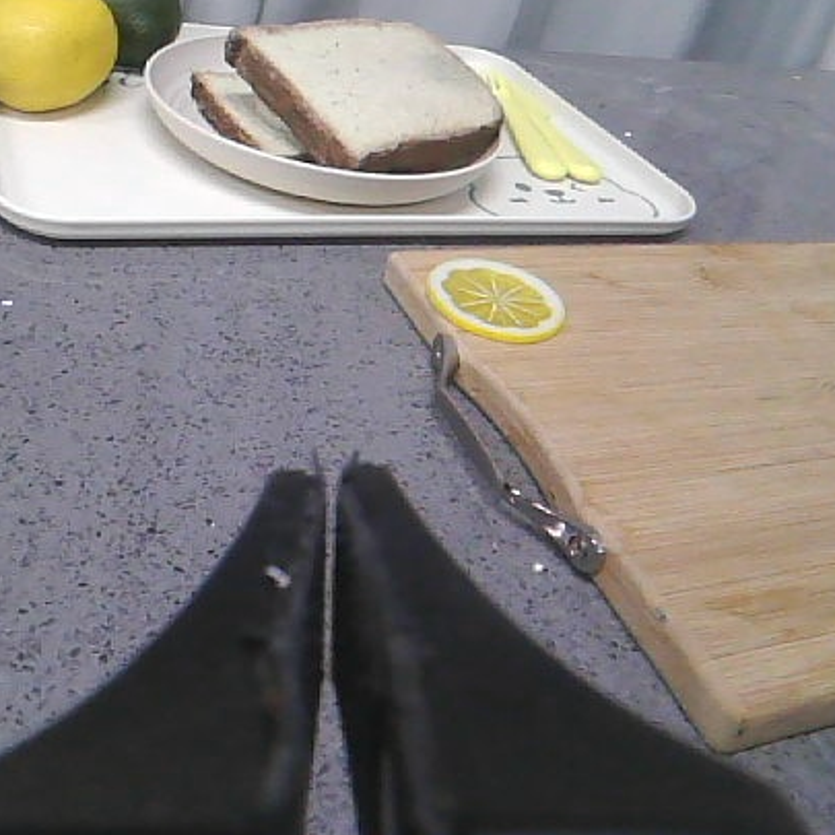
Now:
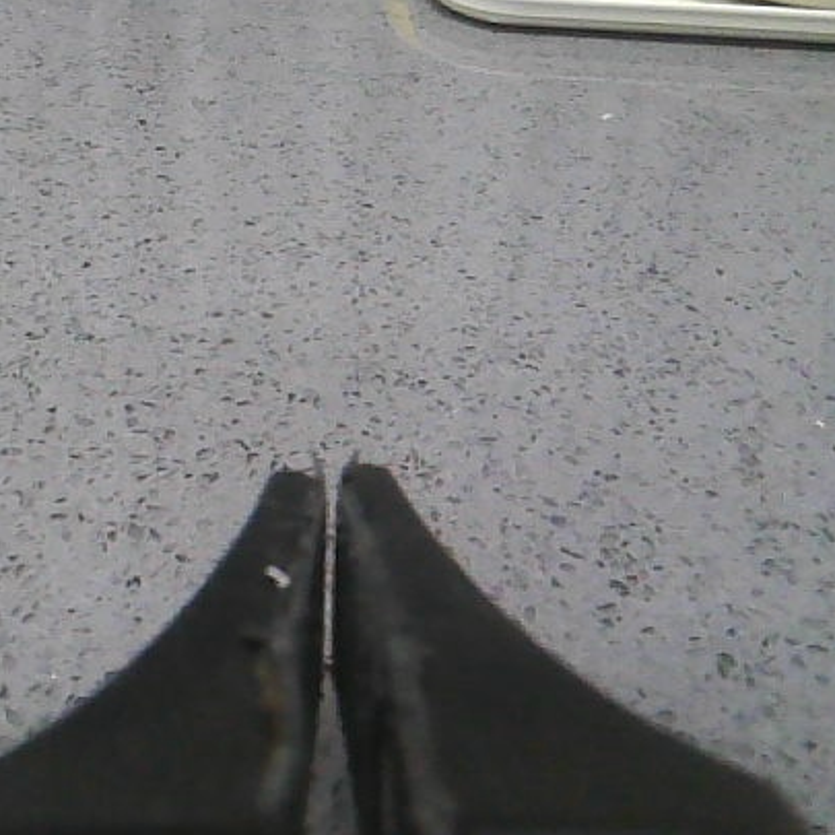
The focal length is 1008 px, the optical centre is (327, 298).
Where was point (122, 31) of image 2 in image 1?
out of view
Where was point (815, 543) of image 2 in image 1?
hidden
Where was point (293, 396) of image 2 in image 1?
out of view
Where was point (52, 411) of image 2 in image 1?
out of view
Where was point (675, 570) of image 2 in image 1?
out of view
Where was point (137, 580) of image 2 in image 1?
out of view
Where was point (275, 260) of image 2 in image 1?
out of view
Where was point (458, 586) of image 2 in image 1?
on the gripper
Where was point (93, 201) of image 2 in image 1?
out of view
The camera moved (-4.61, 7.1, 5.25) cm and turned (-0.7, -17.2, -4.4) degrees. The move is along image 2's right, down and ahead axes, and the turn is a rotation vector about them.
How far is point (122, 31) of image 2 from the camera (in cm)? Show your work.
Match in image 1: out of view, so can't triangulate
Depth ≈ 35.8 cm
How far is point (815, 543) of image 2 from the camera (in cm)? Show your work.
Match in image 1: hidden, so can't triangulate
Depth ≈ 18.1 cm
